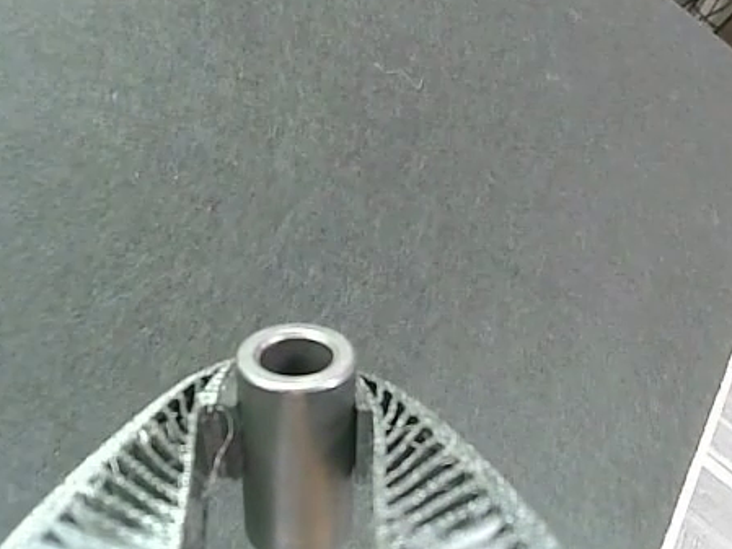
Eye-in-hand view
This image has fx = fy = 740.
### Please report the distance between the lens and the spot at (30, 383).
~18.7 centimetres

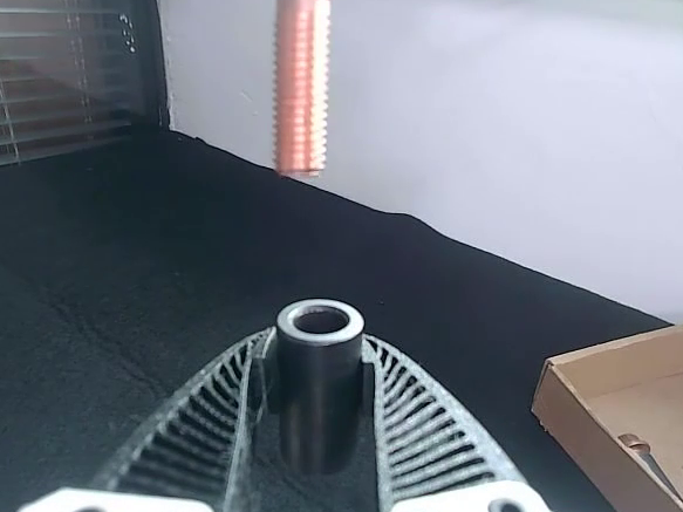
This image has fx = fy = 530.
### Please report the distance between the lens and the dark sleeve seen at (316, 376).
~11.9 centimetres

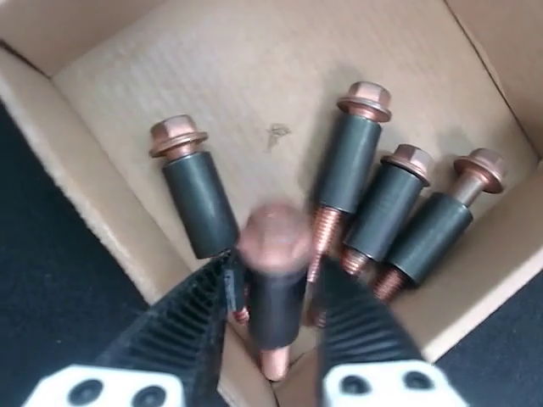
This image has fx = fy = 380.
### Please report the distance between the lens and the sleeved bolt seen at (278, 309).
~12.4 centimetres

